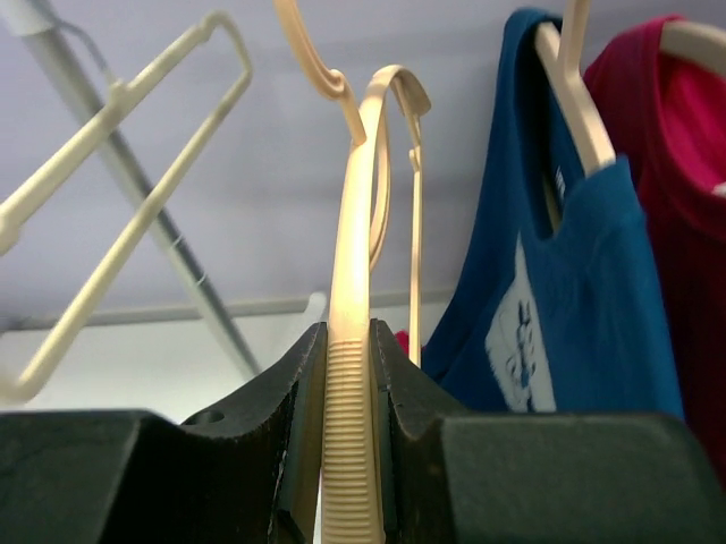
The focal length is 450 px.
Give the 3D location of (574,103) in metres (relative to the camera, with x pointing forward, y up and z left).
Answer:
(0.198, 0.077, -0.093)

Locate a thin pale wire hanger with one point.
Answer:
(137,223)

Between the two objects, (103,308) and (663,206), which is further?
(103,308)

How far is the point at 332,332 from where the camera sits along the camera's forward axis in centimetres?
13.4

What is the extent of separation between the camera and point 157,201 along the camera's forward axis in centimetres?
27.8

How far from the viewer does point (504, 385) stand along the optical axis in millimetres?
500

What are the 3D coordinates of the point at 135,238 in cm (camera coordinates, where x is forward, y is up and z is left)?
(25.8, 2.1, 13.3)

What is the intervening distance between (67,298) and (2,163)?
26.2 cm

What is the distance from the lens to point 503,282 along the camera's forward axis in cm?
46.5

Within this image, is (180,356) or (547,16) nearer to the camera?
(547,16)

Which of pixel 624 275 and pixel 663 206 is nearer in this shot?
pixel 624 275

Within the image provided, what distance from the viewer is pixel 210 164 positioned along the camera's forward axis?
0.553 metres

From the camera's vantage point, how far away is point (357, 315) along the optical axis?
0.449ft

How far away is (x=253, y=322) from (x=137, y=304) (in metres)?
0.217

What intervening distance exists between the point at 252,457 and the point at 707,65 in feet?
0.964

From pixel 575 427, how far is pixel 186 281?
1.289 ft

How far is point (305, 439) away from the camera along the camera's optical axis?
0.291ft

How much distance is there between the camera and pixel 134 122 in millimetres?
518
